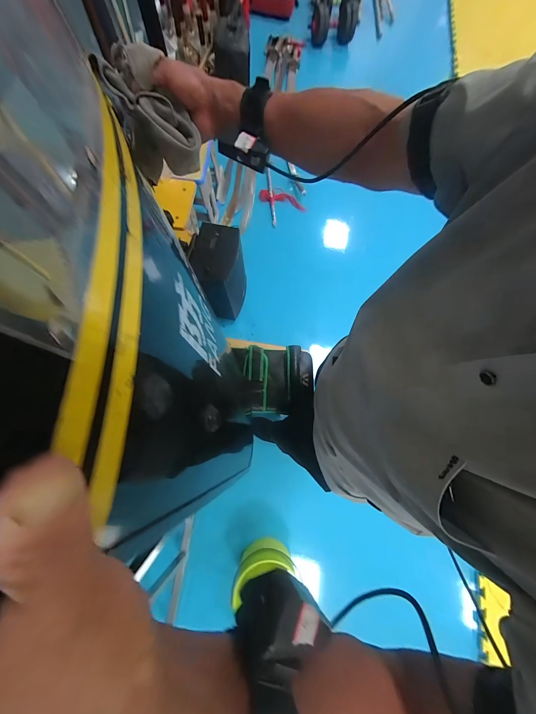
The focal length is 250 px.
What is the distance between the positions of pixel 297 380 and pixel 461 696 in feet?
2.050

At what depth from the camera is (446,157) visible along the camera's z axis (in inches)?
8.70

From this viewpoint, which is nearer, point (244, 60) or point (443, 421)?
point (443, 421)

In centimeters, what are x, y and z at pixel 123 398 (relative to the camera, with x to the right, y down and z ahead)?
(-7.8, 2.2, 13.3)

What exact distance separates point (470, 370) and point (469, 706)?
8.77 inches

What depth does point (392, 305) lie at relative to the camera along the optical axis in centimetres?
28.5

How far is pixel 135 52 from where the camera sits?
317 millimetres

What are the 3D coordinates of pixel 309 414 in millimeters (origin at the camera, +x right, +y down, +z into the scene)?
(126, 175, 750)

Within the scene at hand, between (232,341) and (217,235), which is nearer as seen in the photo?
(232,341)

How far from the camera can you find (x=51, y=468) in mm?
76

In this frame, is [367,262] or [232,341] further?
[367,262]

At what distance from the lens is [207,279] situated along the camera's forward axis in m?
1.138

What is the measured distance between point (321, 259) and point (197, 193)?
901mm

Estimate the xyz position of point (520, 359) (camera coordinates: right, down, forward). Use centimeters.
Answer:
(15.3, 0.1, 15.0)

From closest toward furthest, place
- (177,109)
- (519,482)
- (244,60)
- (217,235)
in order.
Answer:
(519,482)
(177,109)
(217,235)
(244,60)

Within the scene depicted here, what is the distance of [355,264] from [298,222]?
1.872 feet

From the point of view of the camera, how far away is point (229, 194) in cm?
151.7

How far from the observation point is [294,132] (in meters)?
0.335

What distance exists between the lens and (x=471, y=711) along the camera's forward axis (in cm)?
16.1

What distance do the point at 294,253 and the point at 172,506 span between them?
1.583 metres

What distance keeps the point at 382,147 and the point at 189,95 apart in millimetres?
277

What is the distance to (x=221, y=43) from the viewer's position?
1.753 meters

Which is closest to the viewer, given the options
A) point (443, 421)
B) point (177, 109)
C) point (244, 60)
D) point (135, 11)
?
point (443, 421)
